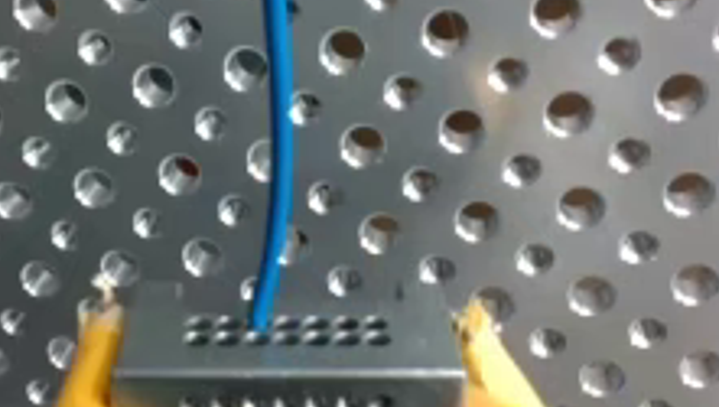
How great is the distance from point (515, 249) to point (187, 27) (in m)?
0.081

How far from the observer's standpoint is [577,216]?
0.206 m

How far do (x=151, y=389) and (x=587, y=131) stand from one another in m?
0.116

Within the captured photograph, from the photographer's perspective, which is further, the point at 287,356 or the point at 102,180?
the point at 102,180

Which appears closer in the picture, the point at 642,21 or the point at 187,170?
the point at 642,21

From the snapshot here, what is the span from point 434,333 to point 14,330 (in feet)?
0.488

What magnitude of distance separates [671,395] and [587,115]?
6.5 cm

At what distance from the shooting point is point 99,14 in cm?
19.4

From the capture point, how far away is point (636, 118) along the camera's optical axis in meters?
0.193

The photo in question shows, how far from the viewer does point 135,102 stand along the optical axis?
0.658 feet

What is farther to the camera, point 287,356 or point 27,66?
point 27,66

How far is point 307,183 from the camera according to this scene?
0.204 m

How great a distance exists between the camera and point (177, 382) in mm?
106

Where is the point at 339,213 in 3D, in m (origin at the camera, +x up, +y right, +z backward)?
(-0.002, -0.004, -0.206)

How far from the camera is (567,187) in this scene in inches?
7.83

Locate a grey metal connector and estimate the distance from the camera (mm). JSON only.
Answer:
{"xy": [284, 392], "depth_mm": 106}

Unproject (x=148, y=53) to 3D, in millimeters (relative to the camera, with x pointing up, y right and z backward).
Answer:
(30, -43, -196)

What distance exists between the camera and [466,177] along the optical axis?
0.201 m

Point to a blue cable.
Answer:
[278, 86]
